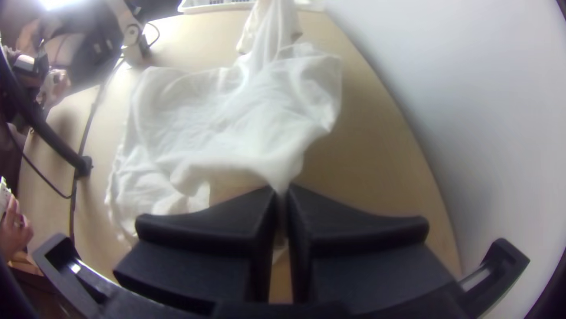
Could you figure out which of the point at (207,59) and the point at (421,100) is farther away?

point at (421,100)

Could you figure out which of the point at (318,179) and the point at (181,36) is farther away?

point at (181,36)

Could you figure out which of the point at (333,28) and the point at (450,155) is farther away?

point at (333,28)

